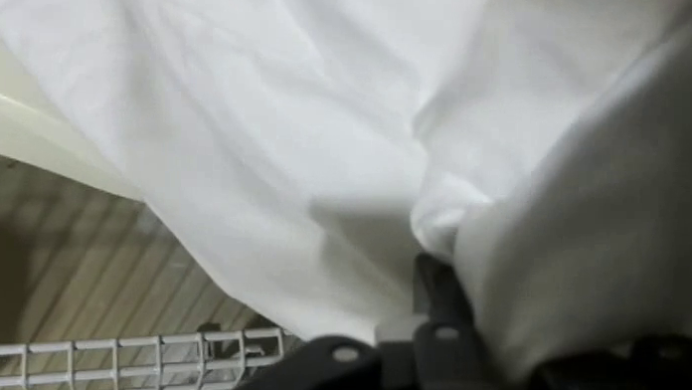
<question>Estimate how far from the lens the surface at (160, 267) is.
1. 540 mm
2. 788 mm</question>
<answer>2.</answer>
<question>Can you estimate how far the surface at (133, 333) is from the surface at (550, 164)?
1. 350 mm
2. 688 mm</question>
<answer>2.</answer>
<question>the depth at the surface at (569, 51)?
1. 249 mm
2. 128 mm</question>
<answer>2.</answer>
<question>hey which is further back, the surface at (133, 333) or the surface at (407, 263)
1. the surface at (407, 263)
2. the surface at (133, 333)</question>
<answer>2.</answer>
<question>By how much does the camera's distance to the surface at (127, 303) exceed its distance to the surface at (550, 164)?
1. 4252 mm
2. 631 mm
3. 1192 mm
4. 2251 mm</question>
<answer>2.</answer>
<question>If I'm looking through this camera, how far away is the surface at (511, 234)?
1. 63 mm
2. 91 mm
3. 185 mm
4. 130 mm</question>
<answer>4.</answer>
